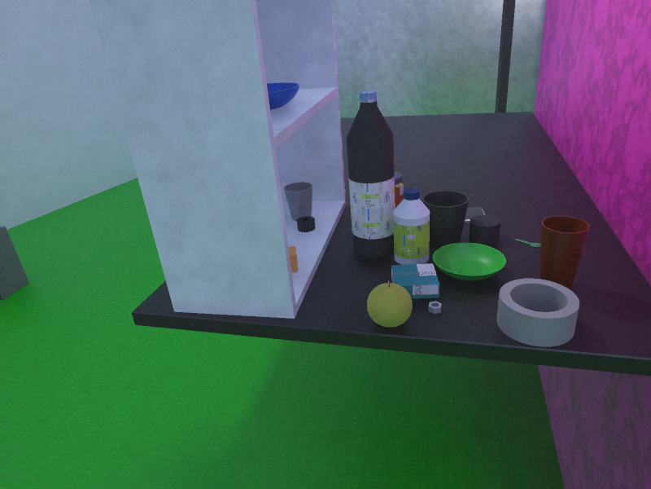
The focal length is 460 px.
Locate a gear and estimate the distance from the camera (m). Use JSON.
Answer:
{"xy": [306, 224], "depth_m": 1.010}

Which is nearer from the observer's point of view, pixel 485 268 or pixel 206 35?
pixel 206 35

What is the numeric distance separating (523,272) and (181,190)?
59.9cm

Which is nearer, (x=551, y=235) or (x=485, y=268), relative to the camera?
(x=551, y=235)

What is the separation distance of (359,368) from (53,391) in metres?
1.20

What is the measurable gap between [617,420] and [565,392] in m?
0.42

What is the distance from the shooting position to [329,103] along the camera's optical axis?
1072mm

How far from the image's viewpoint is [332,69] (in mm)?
1037

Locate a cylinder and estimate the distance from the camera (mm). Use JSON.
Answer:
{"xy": [484, 230], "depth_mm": 914}

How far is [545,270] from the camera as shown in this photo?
0.76 meters

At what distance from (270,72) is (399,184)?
398 millimetres

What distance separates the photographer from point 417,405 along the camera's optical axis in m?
1.58

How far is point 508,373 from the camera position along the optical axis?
1.68m

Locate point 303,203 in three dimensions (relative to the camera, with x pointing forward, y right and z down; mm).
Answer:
(1053, -51, -94)

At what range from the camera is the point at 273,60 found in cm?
105.5

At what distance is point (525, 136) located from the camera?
1644 millimetres

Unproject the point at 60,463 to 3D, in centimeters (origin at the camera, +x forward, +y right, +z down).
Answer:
(148.7, -85.5, 70.6)

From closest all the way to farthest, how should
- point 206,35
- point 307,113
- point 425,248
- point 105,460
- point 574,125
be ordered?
1. point 206,35
2. point 307,113
3. point 425,248
4. point 574,125
5. point 105,460

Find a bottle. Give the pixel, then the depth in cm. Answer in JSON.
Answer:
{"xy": [411, 229], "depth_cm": 84.4}

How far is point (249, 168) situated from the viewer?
0.65 m
